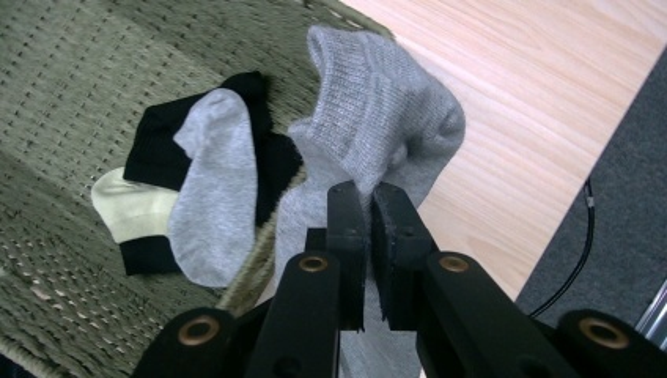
The point at (663,178) or the point at (255,248), which one's closer? Answer in a sentence.
Answer: Depth-wise, of the point at (255,248) and the point at (663,178), the nearer is the point at (255,248).
distance from the point at (663,178) to the point at (513,109)? Round it. Answer in a sentence.
Answer: Taking depth into account, the point at (663,178) and the point at (513,109) are 37in apart.
Which of the point at (414,255) and the point at (557,87) is at the front, depth-wise? Answer in a sentence.
Answer: When the point at (414,255) and the point at (557,87) are compared by distance to the camera, the closer is the point at (414,255).
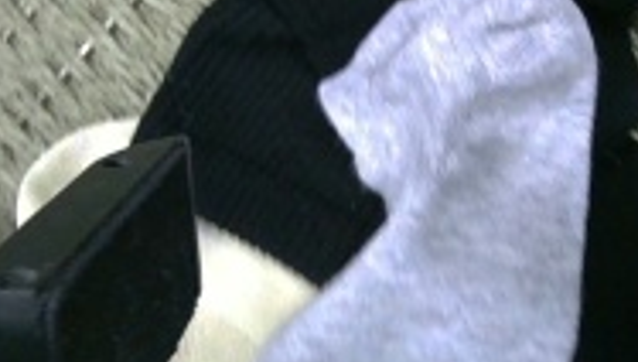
distance from the point at (278,319) to the point at (346,114)? Round it. Answer in a sentence.
Answer: Taking depth into account, the point at (278,319) and the point at (346,114) are 2in apart.
Which of the point at (107,138) and the point at (469,199) is at the front, depth-wise? Answer in a sentence.
Answer: When the point at (107,138) and the point at (469,199) are compared by distance to the camera, the closer is the point at (469,199).
